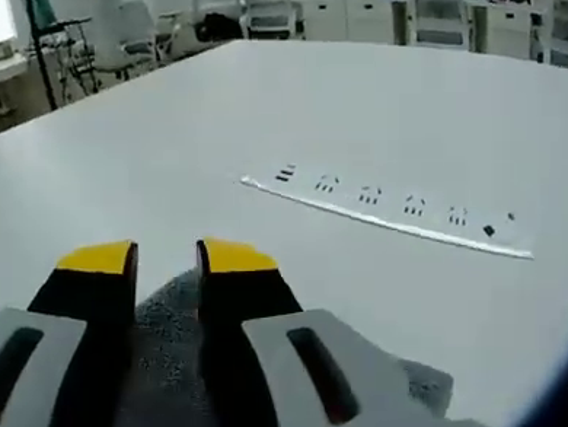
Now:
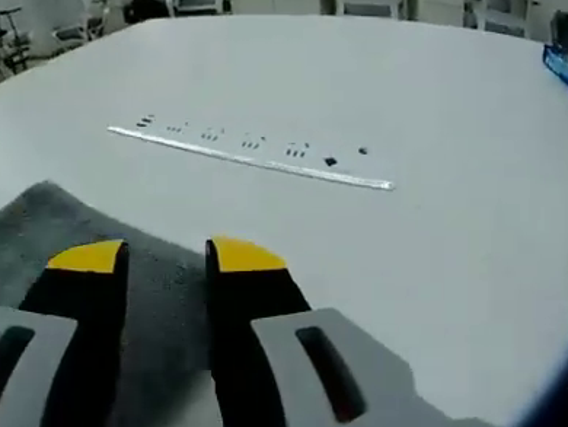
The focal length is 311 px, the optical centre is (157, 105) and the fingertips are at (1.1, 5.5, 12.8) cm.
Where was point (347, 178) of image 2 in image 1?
[481, 245]
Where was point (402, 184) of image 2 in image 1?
[540, 253]
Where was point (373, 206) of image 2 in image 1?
[511, 278]
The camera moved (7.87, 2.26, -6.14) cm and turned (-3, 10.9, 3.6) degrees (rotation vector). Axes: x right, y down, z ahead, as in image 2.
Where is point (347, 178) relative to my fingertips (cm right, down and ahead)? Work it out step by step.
Same point in image 1: (481, 245)
Lens distortion: too large to triangulate
Estimated depth ≈ 19.9 cm
Right of the camera ≈ 14.4 cm
Down from the camera ≈ 5.5 cm
Offset = (right, down, depth) - fingertips = (14.4, 5.5, 19.9) - (1.1, 5.5, 12.8) = (13.3, 0.0, 7.1) cm
Would the fingertips close on that exact spot? no
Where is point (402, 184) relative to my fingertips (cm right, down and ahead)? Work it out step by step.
Same point in image 1: (540, 253)
Lens distortion: too large to triangulate
Estimated depth ≈ 17.2 cm
Right of the camera ≈ 18.3 cm
Down from the camera ≈ 5.9 cm
Offset = (right, down, depth) - fingertips = (18.3, 5.9, 17.2) - (1.1, 5.5, 12.8) = (17.2, 0.4, 4.4) cm
Would the fingertips close on that exact spot? no
